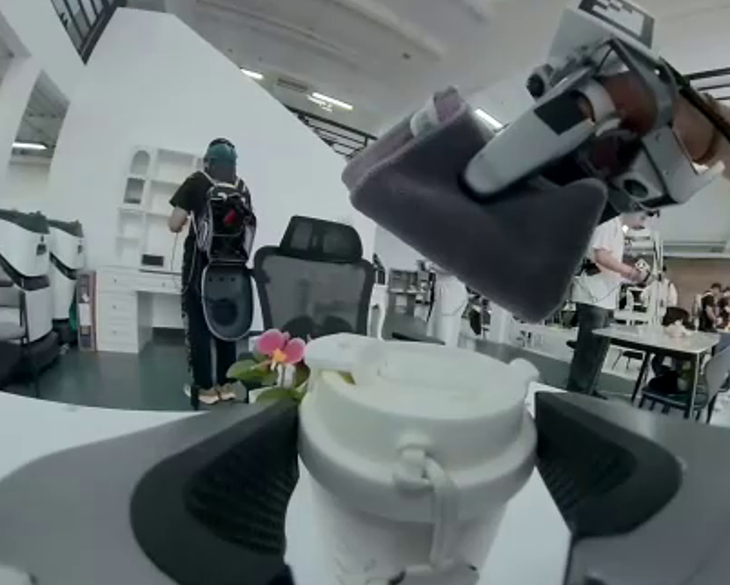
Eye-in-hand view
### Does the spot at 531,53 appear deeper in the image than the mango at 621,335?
I can't spot any mango.

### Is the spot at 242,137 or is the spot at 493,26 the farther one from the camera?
the spot at 493,26

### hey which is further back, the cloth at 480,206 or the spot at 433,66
the spot at 433,66

